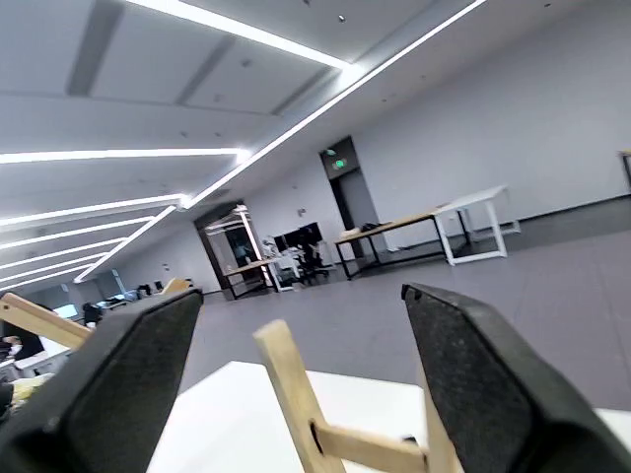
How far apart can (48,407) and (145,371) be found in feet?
0.064

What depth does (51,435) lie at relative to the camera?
46 mm

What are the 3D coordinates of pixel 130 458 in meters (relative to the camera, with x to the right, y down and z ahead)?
(-0.038, 0.041, 0.062)

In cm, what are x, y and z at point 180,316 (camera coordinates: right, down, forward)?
(-3.6, 1.6, 8.4)

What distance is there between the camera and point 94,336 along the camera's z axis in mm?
63

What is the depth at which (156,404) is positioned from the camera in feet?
0.234

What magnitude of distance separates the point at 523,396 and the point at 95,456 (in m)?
0.075

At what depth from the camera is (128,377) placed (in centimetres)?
6.2

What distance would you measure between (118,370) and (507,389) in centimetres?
7.3

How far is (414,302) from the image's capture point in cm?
9.2

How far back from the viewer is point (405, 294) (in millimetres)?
100

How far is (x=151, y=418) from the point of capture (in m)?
0.069

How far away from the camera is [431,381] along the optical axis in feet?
0.272

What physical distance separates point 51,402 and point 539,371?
3.32 inches

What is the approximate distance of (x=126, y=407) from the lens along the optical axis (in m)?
0.061

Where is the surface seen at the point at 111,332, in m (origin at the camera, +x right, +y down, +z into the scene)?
(-0.042, 0.015, 0.063)
